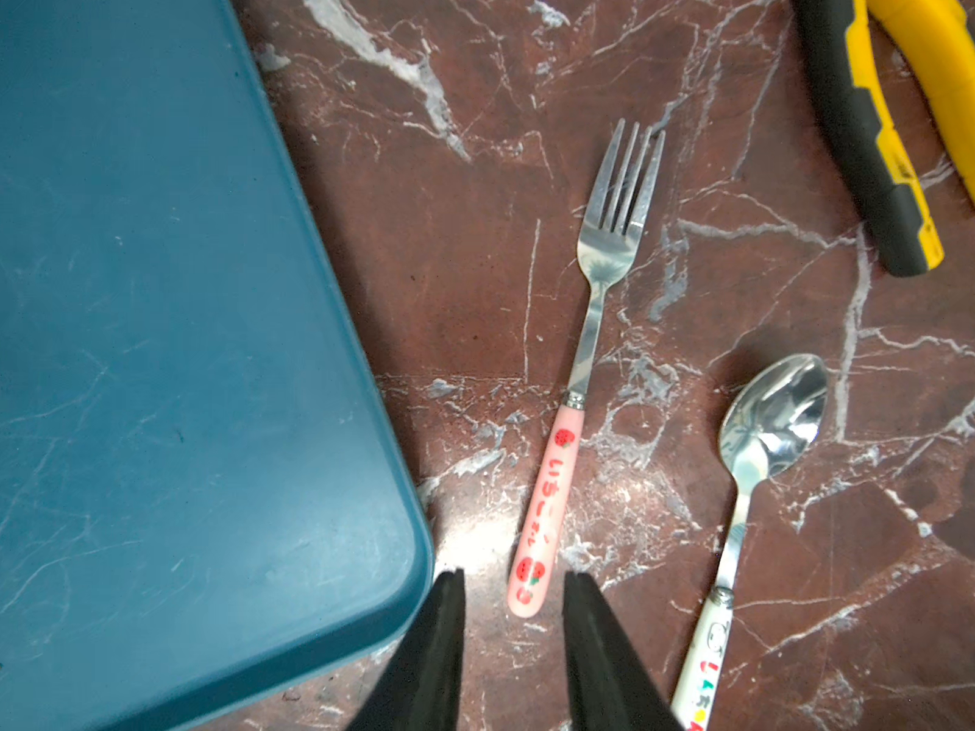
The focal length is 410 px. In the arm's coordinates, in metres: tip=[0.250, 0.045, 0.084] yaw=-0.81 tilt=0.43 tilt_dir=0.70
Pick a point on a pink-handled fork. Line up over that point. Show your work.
Pink-handled fork: at (546, 505)
Spot straight below the gripper: (508, 485)
Error right in the image: about 0.014 m
Error up in the image: about -0.004 m
Image right, in the arm's axes = (cos(yaw), sin(yaw)) = (cos(-0.81), sin(-0.81)) = (0.689, -0.724)
Image up, in the arm's axes = (-sin(yaw), cos(yaw)) = (0.724, 0.689)
Move = error right * image right + error up * image up = 0.014 * (0.689, -0.724) + (-0.004) * (0.724, 0.689) = (0.007, -0.013) m
Goal = tip + move = (0.250, 0.045) + (0.007, -0.013) = (0.257, 0.032) m
Distance to move = sqrt(0.007^2 + (-0.013)^2) = 0.015 m
Lined up before the move (within 0.02 m)? 0.015 < 0.02, so yes
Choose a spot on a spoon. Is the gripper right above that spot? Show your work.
Spoon: at (769, 417)
Spot straight below the gripper: (508, 485)
Error right in the image: about 0.098 m
Error up in the image: about 0.029 m
Image right, in the arm's axes = (cos(yaw), sin(yaw)) = (cos(-0.81), sin(-0.81)) = (0.689, -0.724)
Image up, in the arm's axes = (-sin(yaw), cos(yaw)) = (0.724, 0.689)
Move = error right * image right + error up * image up = 0.098 * (0.689, -0.724) + 0.029 * (0.724, 0.689) = (0.089, -0.051) m
Goal = tip + move = (0.250, 0.045) + (0.089, -0.051) = (0.339, -0.006) m
Distance to move = sqrt(0.089^2 + (-0.051)^2) = 0.103 m
Lined up (within 0.02 m)? 0.103 >= 0.02, so no
